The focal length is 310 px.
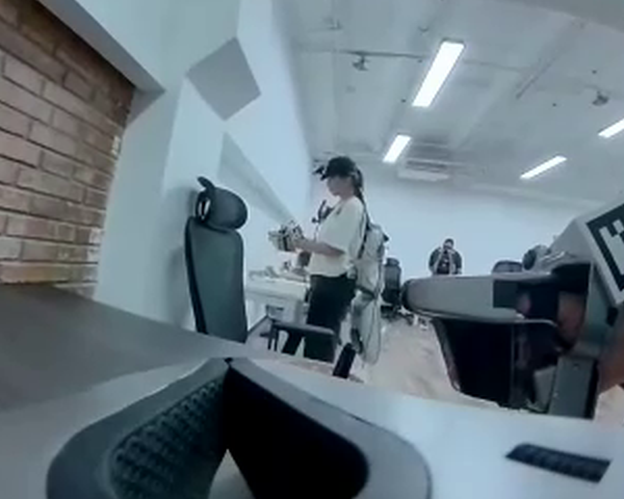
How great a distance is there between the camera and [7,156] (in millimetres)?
464

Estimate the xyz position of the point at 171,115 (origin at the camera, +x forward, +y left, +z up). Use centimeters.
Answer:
(86.1, 43.1, 42.4)

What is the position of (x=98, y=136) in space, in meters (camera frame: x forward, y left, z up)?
(0.753, 0.629, 0.334)

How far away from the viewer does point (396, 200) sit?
5.46m

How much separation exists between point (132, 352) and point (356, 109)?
175.25 inches

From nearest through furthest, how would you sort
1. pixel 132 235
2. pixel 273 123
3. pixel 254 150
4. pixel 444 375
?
pixel 132 235, pixel 254 150, pixel 273 123, pixel 444 375

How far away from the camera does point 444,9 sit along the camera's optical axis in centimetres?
231.4

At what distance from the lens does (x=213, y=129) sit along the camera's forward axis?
1.16 meters

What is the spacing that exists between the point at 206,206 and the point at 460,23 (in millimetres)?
2992

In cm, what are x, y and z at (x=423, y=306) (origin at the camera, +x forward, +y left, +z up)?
(22.7, -7.8, -4.0)

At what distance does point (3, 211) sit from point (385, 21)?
10.473ft

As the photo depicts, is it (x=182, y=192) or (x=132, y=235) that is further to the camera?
(x=182, y=192)

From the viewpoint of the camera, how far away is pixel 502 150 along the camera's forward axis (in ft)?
17.24

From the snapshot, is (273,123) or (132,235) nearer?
(132,235)

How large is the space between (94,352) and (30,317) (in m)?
0.18

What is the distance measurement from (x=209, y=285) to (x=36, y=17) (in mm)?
892

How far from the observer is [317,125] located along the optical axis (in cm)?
479.2

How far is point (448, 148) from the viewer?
5.35 meters

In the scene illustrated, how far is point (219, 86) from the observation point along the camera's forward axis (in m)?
1.04

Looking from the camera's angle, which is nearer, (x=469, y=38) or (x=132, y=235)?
(x=132, y=235)

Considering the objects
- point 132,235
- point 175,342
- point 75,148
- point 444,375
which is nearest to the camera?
point 175,342

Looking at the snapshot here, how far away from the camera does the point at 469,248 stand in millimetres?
5505

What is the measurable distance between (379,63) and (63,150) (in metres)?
3.43
